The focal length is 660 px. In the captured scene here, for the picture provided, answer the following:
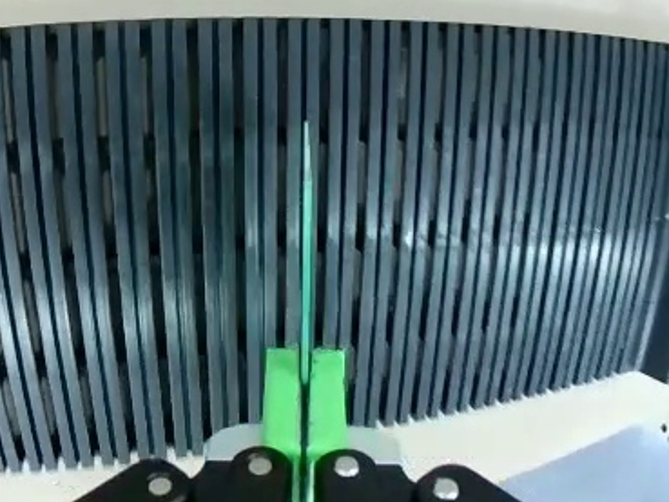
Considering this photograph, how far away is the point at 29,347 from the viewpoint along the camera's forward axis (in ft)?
0.735

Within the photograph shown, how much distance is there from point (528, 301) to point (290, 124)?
14.3 cm

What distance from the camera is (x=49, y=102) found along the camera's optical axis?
200 millimetres

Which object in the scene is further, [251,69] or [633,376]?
[633,376]

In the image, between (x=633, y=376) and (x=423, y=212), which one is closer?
(x=423, y=212)

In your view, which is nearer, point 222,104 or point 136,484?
point 136,484

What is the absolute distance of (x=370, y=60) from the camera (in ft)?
0.760

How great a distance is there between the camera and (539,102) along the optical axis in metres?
0.262

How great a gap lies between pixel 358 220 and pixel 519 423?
175 millimetres

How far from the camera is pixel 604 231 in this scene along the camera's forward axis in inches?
11.64

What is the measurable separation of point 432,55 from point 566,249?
11.5cm

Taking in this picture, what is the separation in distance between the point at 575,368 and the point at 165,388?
207 millimetres

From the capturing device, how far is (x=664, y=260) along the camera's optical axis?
1.036 feet

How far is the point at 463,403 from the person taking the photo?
29.9cm

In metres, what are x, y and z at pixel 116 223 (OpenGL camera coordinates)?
(-0.077, 0.009, -0.221)

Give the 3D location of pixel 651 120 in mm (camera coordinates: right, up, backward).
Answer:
(156, 61, -286)

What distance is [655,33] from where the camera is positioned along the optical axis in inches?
11.74

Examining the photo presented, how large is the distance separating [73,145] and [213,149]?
1.93 inches

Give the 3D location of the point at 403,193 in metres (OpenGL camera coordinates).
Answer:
(0.027, 0.023, -0.254)

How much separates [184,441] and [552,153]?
200 mm

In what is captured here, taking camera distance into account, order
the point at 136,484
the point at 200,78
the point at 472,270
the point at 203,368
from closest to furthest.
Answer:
the point at 136,484 < the point at 200,78 < the point at 203,368 < the point at 472,270

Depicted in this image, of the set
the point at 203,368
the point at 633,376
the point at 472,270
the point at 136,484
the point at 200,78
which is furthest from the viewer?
the point at 633,376

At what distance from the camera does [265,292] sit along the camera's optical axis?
251 millimetres
